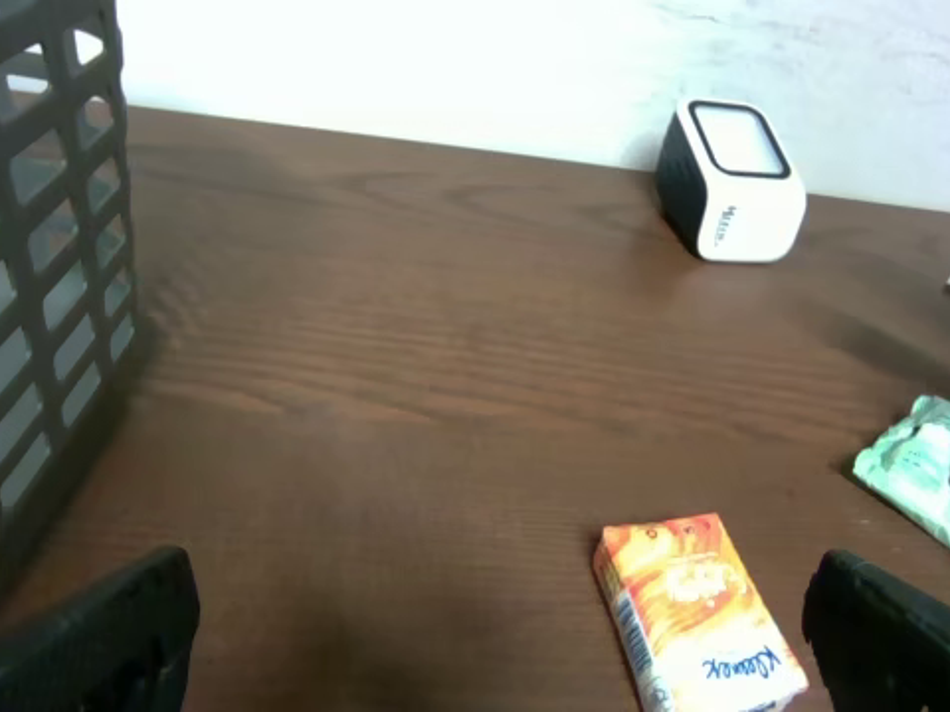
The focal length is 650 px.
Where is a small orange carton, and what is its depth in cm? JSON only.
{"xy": [715, 663], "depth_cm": 22.6}
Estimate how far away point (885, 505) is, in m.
0.336
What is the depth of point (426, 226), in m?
0.469
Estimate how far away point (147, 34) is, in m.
0.506
